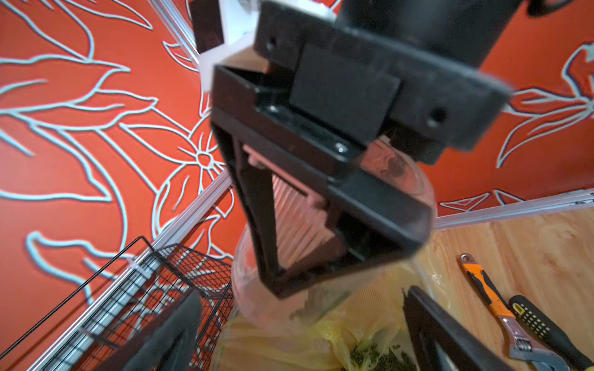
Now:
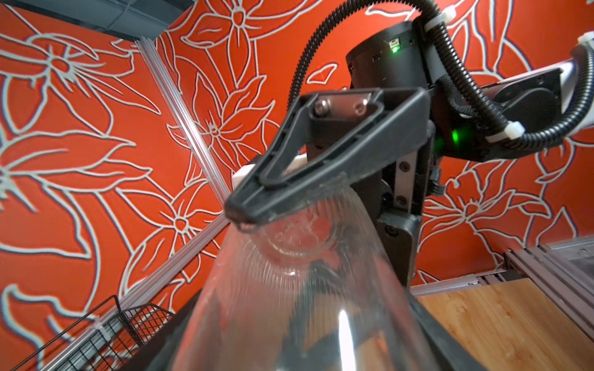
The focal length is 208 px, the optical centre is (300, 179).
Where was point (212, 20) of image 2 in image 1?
out of view
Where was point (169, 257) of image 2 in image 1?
[198, 194]
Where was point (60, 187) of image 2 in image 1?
[52, 126]
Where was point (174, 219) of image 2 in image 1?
[196, 154]
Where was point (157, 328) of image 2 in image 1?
[197, 264]
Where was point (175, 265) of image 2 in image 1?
[205, 201]
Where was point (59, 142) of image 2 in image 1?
[33, 71]
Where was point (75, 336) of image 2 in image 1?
[117, 275]
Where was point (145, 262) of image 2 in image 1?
[173, 200]
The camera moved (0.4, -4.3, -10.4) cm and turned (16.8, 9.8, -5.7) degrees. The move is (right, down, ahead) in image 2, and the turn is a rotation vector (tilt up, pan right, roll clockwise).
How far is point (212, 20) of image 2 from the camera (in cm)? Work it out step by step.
In image 1: out of view, so can't triangulate
Estimated depth: about 58.4 cm
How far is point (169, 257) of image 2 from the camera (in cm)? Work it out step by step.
In image 1: (198, 194)
Lens distortion: small
Corrected for the turn = (198, 194) rotated by (-16.8, -9.8, 5.7) degrees = (136, 250)
Shift in x = 136 - 169 = -33 px
Pixels from centre = 136 - 300 = -164 px
Depth = (focal length * move right - pixels from centre * move ahead) / shift = (208 * 0.4 - (-164) * (-10.4)) / (-33) = (83.2 - 1705.6) / (-33) = -1622.4 / (-33) = 49.2 cm
